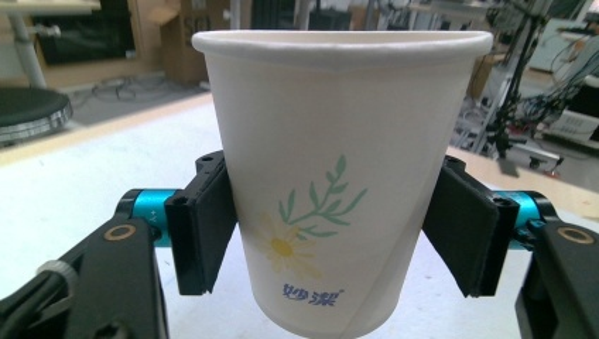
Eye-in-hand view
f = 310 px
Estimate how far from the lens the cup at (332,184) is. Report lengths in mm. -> 68 mm
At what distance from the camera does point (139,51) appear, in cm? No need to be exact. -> 241 cm
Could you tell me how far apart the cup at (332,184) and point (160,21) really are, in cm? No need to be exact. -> 249 cm
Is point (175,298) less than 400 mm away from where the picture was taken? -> yep
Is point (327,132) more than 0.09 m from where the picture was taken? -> nope
